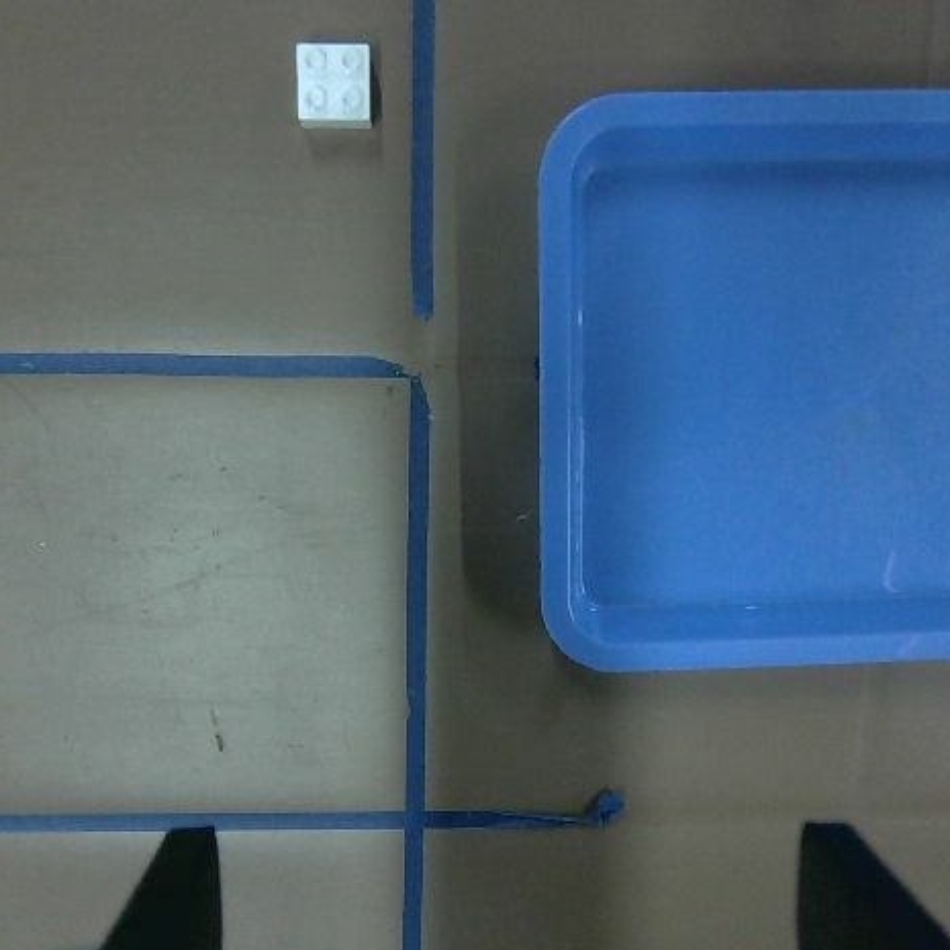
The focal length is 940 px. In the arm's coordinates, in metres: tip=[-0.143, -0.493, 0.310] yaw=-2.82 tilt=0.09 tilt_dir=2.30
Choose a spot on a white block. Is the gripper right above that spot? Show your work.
White block: pixel (334, 72)
Spot straight below the gripper: (442, 490)
Gap right in the picture ≈ -0.048 m
Gap up in the picture ≈ 0.194 m
Picture right, in the arm's axes = (cos(yaw), sin(yaw)) = (cos(-2.82), sin(-2.82)) = (-0.949, -0.316)
Picture up, in the arm's axes = (-sin(yaw), cos(yaw)) = (0.316, -0.949)
Move = gap right × picture right + gap up × picture up = -0.048 × (-0.949, -0.316) + 0.194 × (0.316, -0.949) = (0.107, -0.169) m
Target = tip + move = (-0.143, -0.493) + (0.107, -0.169) = (-0.036, -0.662) m
Distance to move = √(0.107² + (-0.169)²) = 0.200 m
Lined up (within 0.02 m)? 0.200 ≥ 0.02, so no
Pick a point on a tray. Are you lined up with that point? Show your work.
Tray: pixel (814, 297)
Spot straight below the gripper: (442, 490)
Gap right in the picture ≈ 0.182 m
Gap up in the picture ≈ 0.093 m
Picture right, in the arm's axes = (cos(yaw), sin(yaw)) = (cos(-2.82), sin(-2.82)) = (-0.949, -0.316)
Picture up, in the arm's axes = (-sin(yaw), cos(yaw)) = (0.316, -0.949)
Move = gap right × picture right + gap up × picture up = 0.182 × (-0.949, -0.316) + 0.093 × (0.316, -0.949) = (-0.143, -0.146) m
Target = tip + move = (-0.143, -0.493) + (-0.143, -0.146) = (-0.286, -0.639) m
Distance to move = √((-0.143)² + (-0.146)²) = 0.204 m
Lined up (within 0.02 m)? 0.204 ≥ 0.02, so no
